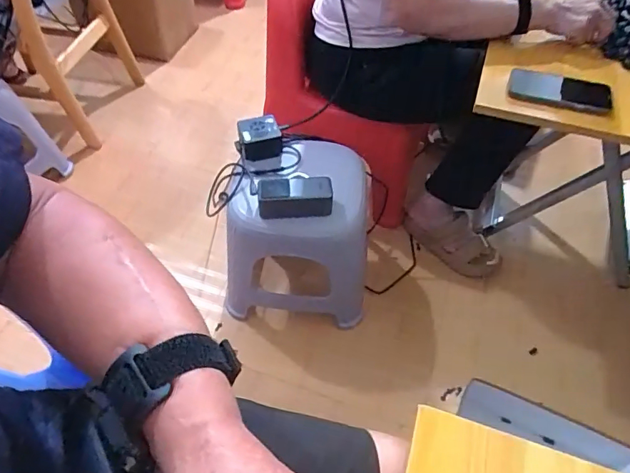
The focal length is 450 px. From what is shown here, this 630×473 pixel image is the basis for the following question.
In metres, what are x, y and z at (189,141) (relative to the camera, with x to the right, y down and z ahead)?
(-0.443, -0.335, 1.584)

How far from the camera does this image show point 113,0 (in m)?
1.653

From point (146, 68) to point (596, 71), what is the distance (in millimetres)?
1562

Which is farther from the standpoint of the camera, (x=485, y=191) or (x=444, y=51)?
(x=485, y=191)

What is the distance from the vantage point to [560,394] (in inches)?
37.77

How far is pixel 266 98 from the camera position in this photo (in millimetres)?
1514

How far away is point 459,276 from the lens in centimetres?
110.6

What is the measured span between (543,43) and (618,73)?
0.141 metres

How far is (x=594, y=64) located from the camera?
0.788 metres

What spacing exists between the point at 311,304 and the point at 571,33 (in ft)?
2.228

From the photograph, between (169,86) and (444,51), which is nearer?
(444,51)

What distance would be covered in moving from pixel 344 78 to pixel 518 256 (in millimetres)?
617

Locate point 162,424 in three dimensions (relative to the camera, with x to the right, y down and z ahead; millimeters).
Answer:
(-72, 89, 213)

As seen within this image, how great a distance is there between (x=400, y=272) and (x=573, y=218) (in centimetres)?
55.3

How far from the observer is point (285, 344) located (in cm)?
103.7

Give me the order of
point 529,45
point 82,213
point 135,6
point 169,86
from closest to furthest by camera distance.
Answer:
1. point 82,213
2. point 529,45
3. point 135,6
4. point 169,86

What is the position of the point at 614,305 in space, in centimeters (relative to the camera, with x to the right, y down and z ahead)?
(68.7, 15.8, 107.1)

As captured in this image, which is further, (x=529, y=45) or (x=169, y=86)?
(x=169, y=86)

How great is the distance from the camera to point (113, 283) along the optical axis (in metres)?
0.263

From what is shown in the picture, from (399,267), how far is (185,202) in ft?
2.093

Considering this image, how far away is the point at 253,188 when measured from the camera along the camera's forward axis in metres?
0.840

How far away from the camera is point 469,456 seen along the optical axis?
0.386 m

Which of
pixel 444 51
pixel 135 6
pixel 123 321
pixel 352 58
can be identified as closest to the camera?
pixel 123 321
